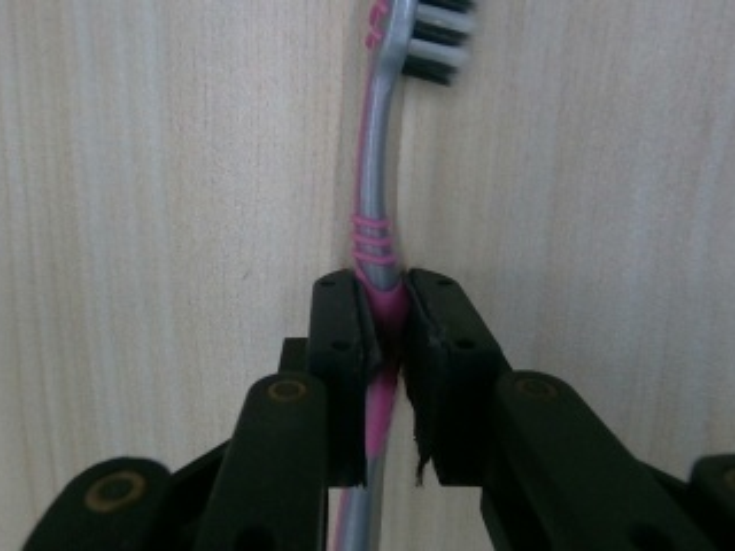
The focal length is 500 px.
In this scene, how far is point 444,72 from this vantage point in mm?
99

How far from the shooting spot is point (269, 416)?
64mm

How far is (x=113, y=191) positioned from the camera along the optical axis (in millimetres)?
107

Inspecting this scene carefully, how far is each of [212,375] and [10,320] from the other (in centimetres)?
5.1

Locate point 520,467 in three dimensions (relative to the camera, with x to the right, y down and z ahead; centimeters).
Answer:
(1.9, 2.4, 6.2)

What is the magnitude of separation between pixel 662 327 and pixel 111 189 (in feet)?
0.407

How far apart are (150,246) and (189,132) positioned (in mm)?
27

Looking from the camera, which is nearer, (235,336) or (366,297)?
(366,297)

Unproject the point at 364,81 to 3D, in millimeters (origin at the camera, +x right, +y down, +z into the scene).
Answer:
(-1, -39, 101)

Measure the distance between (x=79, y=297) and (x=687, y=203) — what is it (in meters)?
0.135

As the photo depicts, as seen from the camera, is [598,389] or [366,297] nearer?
[366,297]

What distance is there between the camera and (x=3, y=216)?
10.9 centimetres

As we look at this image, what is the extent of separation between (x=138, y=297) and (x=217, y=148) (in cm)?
3.9

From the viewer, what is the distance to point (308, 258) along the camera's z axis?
0.109m

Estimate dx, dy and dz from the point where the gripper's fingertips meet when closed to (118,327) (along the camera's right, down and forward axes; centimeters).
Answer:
(-6.3, 0.5, 0.1)

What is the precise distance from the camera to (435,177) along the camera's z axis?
105 mm

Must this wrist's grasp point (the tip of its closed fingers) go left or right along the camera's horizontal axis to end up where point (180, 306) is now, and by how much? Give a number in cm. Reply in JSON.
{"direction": "left", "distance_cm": 4.7}

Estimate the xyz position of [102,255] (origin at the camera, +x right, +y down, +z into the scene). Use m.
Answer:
(-0.061, -0.004, 0.111)

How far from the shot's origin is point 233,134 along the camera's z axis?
10.4 cm

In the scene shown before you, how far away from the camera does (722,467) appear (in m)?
0.059

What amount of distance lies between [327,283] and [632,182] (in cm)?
6.6

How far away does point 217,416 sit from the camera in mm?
119

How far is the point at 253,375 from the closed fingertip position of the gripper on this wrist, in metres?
0.035

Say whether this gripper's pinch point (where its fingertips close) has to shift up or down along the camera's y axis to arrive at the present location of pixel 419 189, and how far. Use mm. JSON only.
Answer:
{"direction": "up", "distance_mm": 26}

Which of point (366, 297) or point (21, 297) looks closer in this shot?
point (366, 297)
